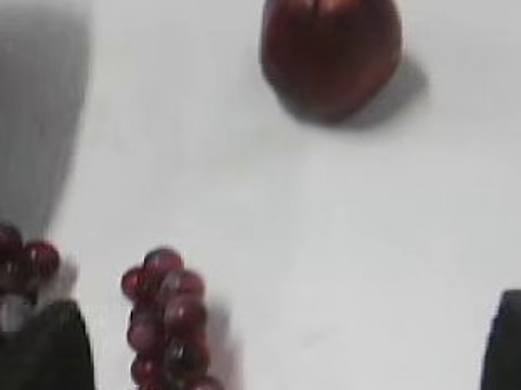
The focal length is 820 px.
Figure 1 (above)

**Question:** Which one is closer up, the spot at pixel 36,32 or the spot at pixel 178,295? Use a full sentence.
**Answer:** Of the spot at pixel 36,32 and the spot at pixel 178,295, the one in front from the camera's view is the spot at pixel 178,295.

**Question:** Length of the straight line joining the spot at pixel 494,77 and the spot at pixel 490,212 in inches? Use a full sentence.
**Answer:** The real-world distance between the spot at pixel 494,77 and the spot at pixel 490,212 is approximately 3.1 inches.

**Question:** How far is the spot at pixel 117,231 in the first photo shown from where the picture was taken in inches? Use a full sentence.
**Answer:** From the lens, the spot at pixel 117,231 in the first photo shown is about 15.3 inches away.

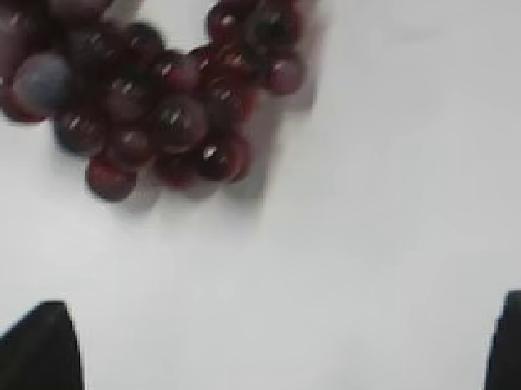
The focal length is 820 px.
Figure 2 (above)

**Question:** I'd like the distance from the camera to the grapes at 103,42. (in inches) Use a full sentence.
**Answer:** From the lens, the grapes at 103,42 are about 10.3 inches away.

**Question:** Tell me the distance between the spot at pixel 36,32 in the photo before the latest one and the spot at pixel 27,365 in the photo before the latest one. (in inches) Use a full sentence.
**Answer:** The straight-line distance between the spot at pixel 36,32 in the photo before the latest one and the spot at pixel 27,365 in the photo before the latest one is 15.5 inches.

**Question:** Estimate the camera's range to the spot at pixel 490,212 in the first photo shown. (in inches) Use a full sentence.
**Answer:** Seen from the camera, the spot at pixel 490,212 in the first photo shown lies at a depth of 14.5 inches.

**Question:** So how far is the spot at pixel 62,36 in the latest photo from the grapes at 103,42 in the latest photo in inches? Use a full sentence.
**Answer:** Going straight from the spot at pixel 62,36 in the latest photo to the grapes at 103,42 in the latest photo covers 0.7 inches.

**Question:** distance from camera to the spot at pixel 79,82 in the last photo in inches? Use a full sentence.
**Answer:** Looking through the camera, the spot at pixel 79,82 in the last photo is about 10.2 inches away.

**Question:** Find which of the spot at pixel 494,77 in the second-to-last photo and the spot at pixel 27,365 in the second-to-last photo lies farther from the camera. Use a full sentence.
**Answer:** Between the spot at pixel 494,77 in the second-to-last photo and the spot at pixel 27,365 in the second-to-last photo, the greater distance from the camera belongs to the spot at pixel 494,77 in the second-to-last photo.

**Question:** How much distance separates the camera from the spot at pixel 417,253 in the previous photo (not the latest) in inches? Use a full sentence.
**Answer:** The photo places the spot at pixel 417,253 in the previous photo (not the latest) at a depth of 14.3 inches.

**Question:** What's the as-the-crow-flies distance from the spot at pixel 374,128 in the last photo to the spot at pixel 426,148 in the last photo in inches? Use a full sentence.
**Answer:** The straight-line distance between the spot at pixel 374,128 in the last photo and the spot at pixel 426,148 in the last photo is 0.8 inches.

